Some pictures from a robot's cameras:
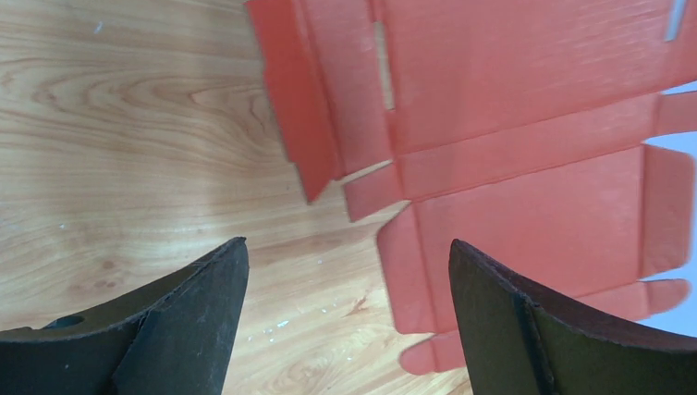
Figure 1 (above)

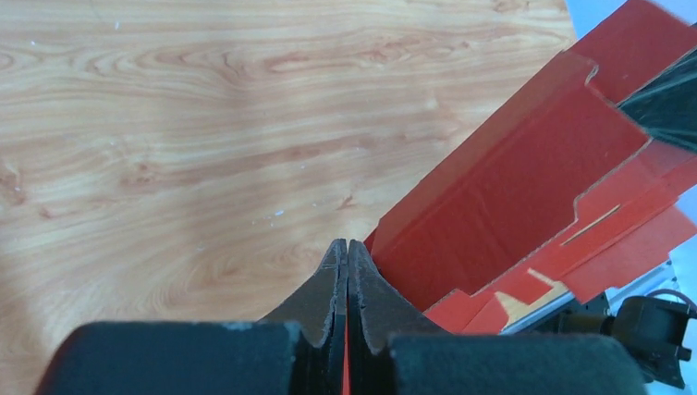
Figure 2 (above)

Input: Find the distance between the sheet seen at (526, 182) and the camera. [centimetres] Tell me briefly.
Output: Maybe 10 centimetres.
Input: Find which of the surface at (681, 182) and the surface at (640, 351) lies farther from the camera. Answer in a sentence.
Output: The surface at (640, 351), it's more distant.
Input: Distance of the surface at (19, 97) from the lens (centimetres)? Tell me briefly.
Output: Around 31 centimetres.
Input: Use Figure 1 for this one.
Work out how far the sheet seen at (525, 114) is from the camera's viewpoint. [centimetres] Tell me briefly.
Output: Maybe 17 centimetres.
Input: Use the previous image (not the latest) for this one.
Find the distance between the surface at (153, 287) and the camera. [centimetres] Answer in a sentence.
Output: That's 10 centimetres.
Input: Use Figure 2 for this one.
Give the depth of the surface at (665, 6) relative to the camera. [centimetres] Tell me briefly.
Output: Close to 60 centimetres.
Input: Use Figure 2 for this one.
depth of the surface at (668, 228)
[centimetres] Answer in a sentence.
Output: Its depth is about 16 centimetres.
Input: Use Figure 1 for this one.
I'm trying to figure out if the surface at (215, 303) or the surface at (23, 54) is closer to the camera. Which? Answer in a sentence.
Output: It looks like the surface at (215, 303) is nearer.
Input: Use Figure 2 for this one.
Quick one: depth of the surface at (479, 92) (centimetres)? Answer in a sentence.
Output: I'd say 54 centimetres.
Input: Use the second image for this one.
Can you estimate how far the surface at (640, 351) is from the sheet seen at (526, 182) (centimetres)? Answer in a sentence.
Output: My estimate is 43 centimetres.
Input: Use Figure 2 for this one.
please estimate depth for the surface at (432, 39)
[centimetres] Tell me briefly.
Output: Depth: 52 centimetres.
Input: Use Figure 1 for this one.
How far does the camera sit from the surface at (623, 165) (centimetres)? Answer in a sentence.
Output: The depth is 19 centimetres.
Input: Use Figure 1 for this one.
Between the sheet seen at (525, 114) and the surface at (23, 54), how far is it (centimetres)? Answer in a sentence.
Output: They're about 24 centimetres apart.
